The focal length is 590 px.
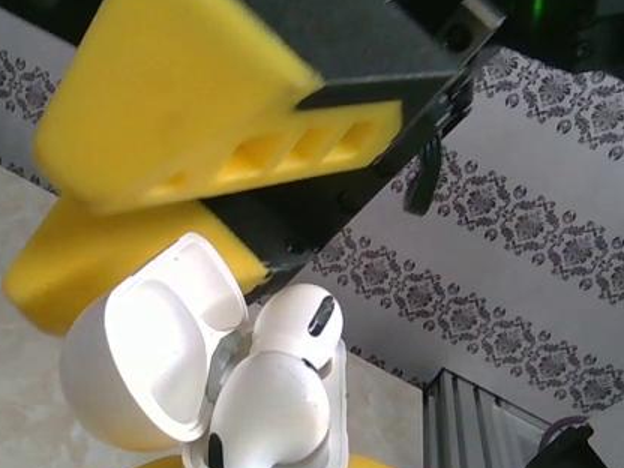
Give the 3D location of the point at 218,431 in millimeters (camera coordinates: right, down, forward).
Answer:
(-12, 25, 72)

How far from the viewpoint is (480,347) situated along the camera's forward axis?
729 mm

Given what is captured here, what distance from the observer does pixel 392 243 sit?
70.8 cm

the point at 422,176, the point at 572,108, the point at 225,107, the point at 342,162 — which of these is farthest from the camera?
the point at 572,108

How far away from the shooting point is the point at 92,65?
0.08 metres

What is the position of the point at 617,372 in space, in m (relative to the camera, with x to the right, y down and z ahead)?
(0.356, 0.163, 0.712)

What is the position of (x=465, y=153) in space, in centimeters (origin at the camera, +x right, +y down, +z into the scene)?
(16.5, -8.6, 66.5)

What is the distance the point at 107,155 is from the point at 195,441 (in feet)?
0.14

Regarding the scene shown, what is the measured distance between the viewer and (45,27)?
6.60 inches

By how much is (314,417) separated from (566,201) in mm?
652

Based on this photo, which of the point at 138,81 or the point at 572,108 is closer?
the point at 138,81

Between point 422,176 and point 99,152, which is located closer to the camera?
point 99,152

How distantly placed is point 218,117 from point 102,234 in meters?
0.06

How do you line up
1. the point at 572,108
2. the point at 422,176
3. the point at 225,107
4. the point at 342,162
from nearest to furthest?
the point at 225,107 < the point at 342,162 < the point at 422,176 < the point at 572,108

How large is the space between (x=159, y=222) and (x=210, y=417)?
7.5 cm

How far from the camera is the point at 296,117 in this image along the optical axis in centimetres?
9.0

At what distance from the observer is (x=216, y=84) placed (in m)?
0.08

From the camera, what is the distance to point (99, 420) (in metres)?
0.07

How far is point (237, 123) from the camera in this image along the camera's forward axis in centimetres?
8.4

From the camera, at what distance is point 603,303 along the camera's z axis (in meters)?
0.69

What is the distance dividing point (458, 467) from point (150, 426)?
1.888ft

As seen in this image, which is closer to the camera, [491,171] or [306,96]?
[306,96]

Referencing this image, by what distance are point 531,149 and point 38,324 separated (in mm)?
618
